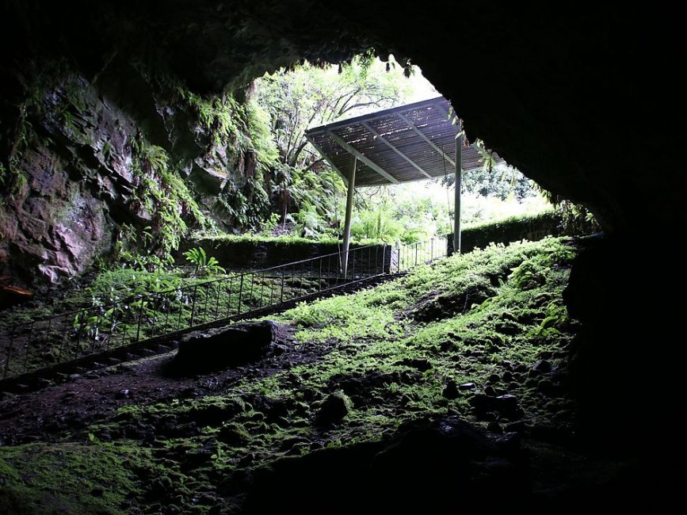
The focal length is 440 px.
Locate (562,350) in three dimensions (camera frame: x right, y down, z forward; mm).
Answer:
(2428, 1031, 4701)

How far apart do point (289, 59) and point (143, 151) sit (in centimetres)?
456

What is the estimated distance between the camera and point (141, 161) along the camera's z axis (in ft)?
38.4

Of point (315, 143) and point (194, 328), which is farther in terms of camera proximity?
point (315, 143)

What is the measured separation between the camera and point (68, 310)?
9483 millimetres

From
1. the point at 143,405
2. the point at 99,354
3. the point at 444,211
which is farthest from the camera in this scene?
the point at 444,211

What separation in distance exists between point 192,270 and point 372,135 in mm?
6194

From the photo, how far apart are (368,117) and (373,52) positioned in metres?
4.59

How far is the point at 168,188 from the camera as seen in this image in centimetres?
1255

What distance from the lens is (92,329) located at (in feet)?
28.8

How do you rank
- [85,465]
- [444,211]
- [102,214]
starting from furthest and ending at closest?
[444,211] > [102,214] > [85,465]

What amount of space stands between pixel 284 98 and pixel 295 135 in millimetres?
1802

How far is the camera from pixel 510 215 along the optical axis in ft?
38.2

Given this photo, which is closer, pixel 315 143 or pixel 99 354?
pixel 99 354

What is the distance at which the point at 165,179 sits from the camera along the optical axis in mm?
12381

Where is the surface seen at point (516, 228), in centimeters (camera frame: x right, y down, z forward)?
(463, -77, 1139)

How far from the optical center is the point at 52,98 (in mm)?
9662

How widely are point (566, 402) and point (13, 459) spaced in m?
4.67

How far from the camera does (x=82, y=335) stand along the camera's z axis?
8.74m

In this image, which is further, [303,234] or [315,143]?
[303,234]

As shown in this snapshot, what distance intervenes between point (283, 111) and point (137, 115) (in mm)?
10082

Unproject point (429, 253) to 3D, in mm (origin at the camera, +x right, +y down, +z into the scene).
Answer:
(3097, -158, 15493)

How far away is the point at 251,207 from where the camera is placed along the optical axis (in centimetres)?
1624
